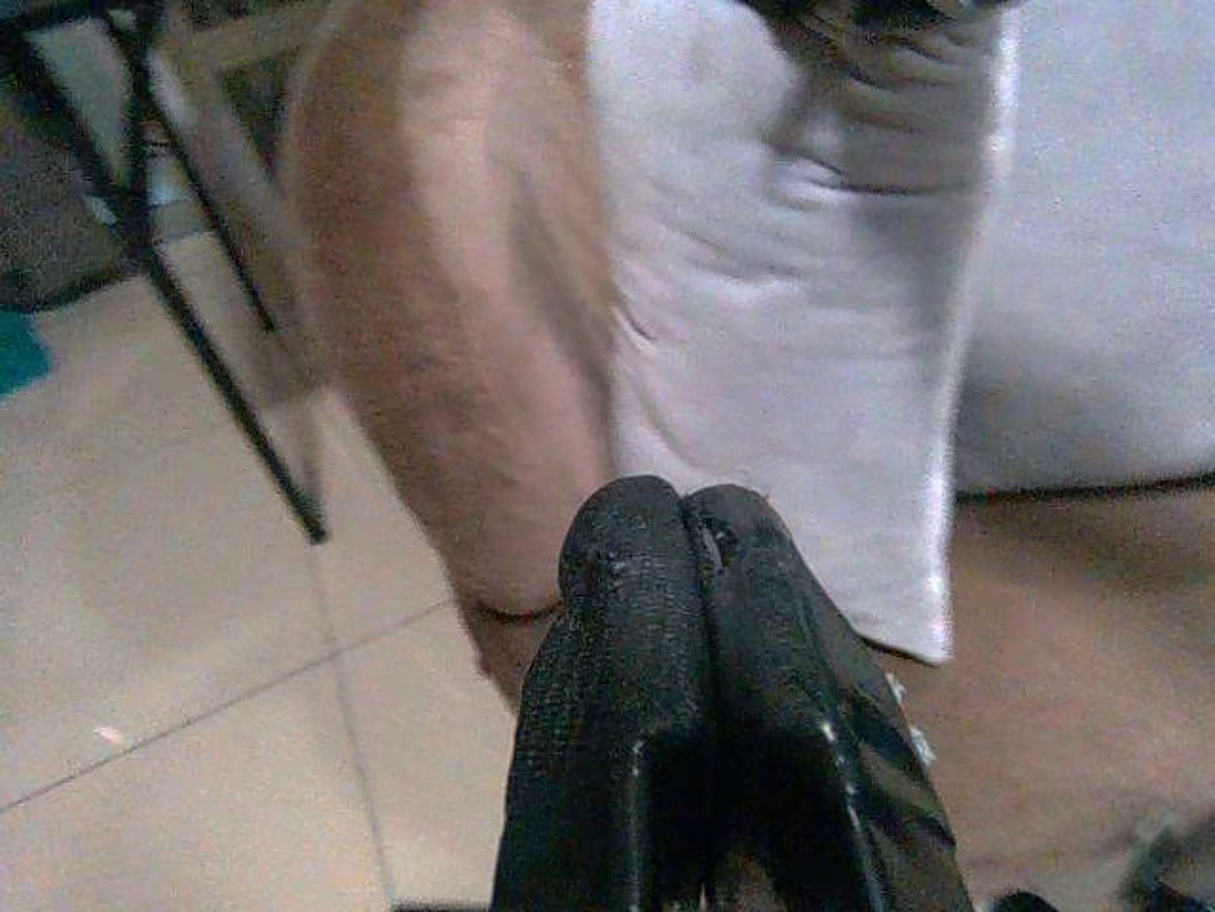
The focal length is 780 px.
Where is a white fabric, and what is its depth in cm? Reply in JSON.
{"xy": [800, 175], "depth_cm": 33.7}
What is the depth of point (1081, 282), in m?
0.442
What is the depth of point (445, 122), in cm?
47.3
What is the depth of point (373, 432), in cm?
41.9
